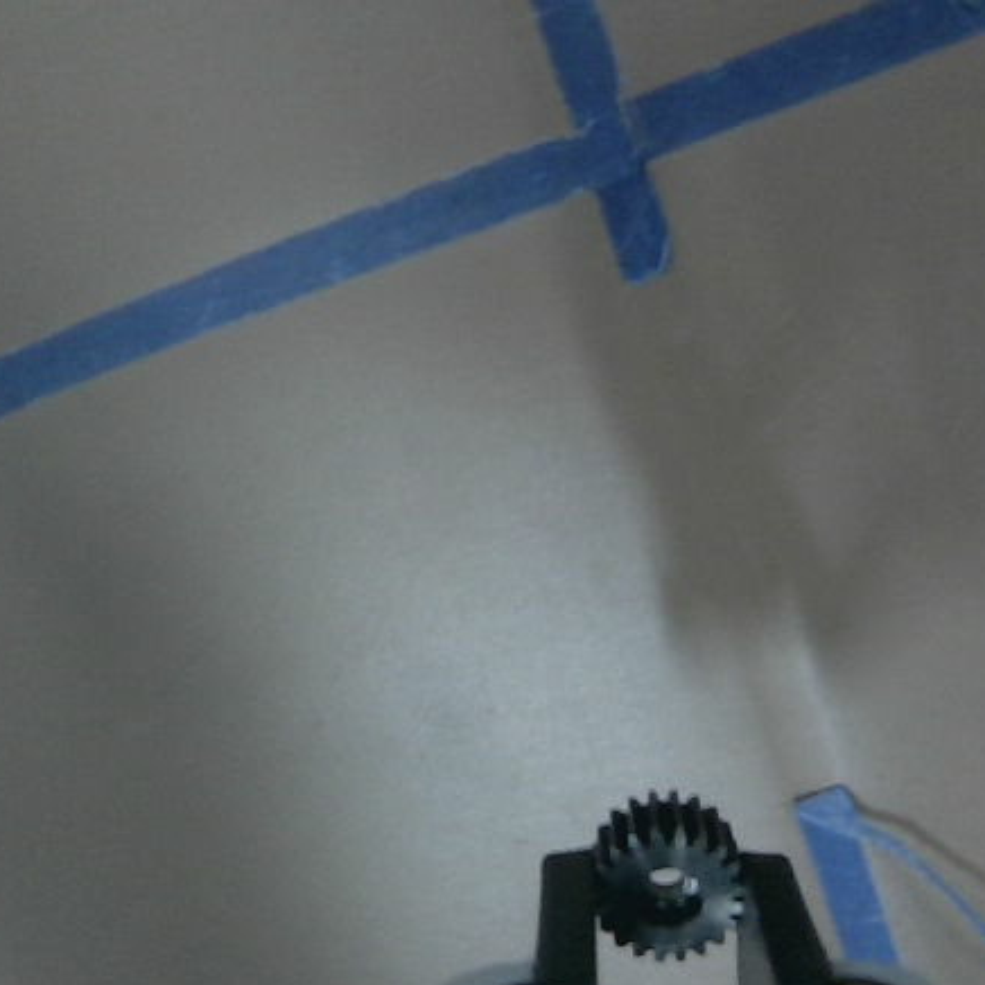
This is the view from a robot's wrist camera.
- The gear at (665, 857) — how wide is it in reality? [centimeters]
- 2.0 cm.
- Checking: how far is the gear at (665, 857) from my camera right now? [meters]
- 0.146 m.
